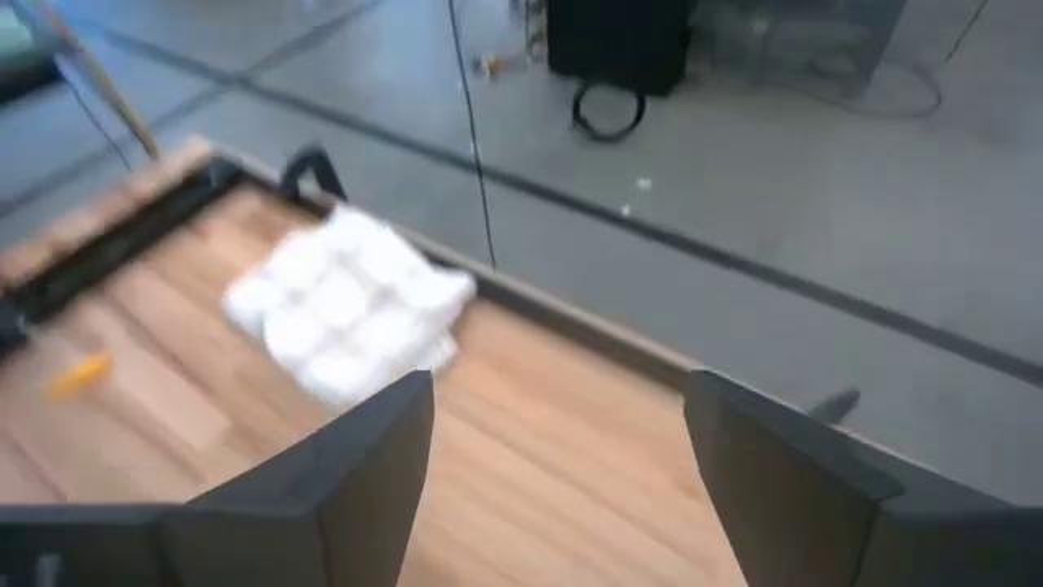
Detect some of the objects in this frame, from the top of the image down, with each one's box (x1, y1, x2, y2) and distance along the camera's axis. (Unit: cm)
black box: [548, 0, 691, 96]; 224.7 cm
black cable loop: [572, 80, 645, 143]; 218.3 cm
white cloth: [223, 207, 476, 408]; 58.1 cm
orange object: [47, 352, 112, 399]; 56.8 cm

